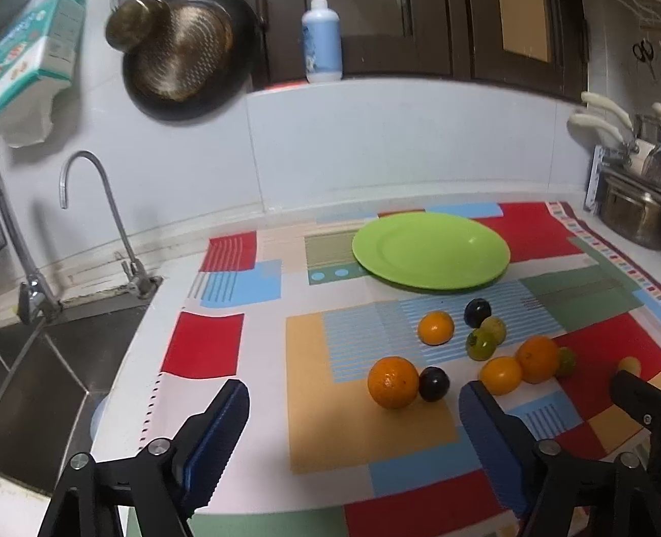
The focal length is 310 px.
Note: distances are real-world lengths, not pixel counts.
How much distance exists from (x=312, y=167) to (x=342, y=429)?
40.6 cm

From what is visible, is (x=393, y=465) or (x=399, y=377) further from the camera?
(x=399, y=377)

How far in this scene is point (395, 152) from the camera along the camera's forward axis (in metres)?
0.497

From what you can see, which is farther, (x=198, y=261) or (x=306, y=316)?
(x=198, y=261)

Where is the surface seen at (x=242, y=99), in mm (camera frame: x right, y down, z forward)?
(-139, -265, 424)

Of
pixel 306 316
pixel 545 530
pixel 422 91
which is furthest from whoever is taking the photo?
pixel 422 91

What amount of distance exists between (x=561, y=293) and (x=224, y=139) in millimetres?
537

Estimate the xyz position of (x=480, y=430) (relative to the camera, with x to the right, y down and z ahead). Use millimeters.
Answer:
(47, 51, 81)

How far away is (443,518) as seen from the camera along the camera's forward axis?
14.2 centimetres

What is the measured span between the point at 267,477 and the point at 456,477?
0.135 meters

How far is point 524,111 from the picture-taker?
460 mm

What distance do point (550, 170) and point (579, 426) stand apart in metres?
0.565

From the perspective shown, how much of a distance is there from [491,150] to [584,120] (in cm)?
24.0

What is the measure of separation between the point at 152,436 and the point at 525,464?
0.266 meters

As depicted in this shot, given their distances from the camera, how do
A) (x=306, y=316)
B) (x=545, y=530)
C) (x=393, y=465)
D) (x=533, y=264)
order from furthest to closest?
(x=533, y=264)
(x=306, y=316)
(x=393, y=465)
(x=545, y=530)

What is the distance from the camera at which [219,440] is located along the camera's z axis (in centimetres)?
8.0

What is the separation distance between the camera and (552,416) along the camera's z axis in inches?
7.34

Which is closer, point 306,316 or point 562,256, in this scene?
point 306,316

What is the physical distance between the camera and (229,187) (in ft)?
1.627

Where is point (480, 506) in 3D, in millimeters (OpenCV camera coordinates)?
(97, 154, 143)

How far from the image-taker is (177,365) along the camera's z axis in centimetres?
27.9

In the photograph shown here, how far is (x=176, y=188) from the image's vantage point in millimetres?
481

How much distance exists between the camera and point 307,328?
1.057 ft
